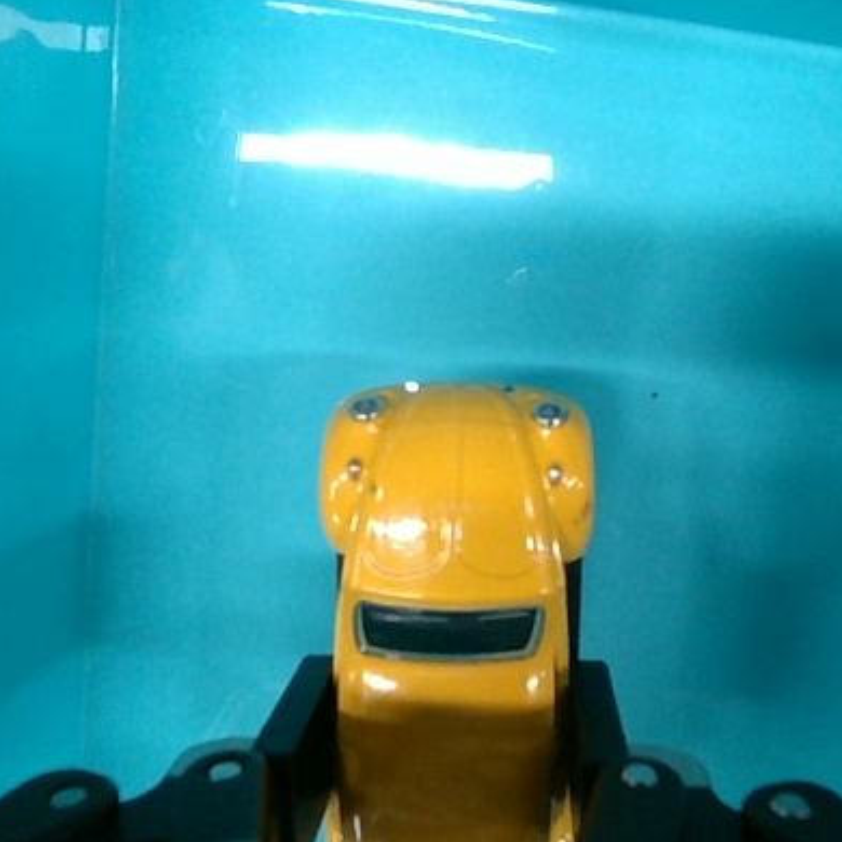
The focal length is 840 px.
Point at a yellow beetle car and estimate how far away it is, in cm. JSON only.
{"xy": [458, 486], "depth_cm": 13.9}
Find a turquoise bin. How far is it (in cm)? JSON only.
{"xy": [808, 178], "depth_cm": 19.1}
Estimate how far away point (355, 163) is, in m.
0.194
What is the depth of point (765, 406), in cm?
20.3
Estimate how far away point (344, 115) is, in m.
0.192
